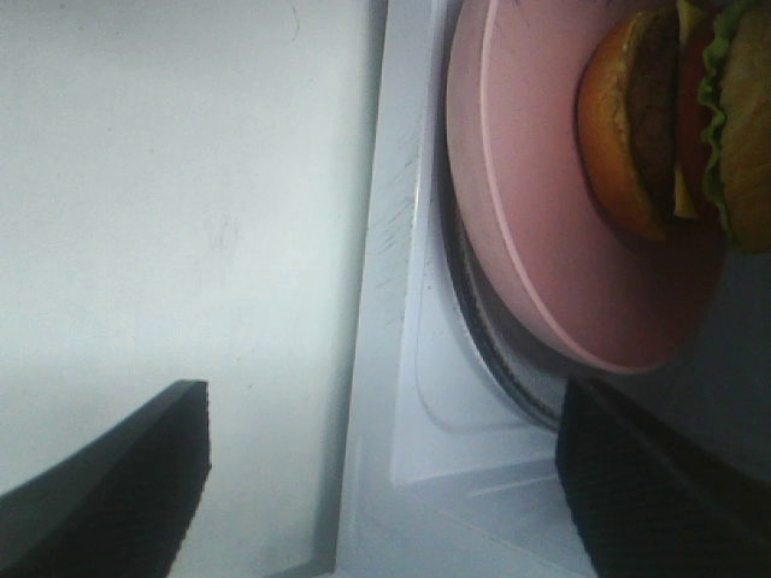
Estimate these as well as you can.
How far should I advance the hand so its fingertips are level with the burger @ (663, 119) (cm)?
14.9

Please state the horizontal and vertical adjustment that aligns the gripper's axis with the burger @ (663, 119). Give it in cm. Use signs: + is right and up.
11.6, 4.0

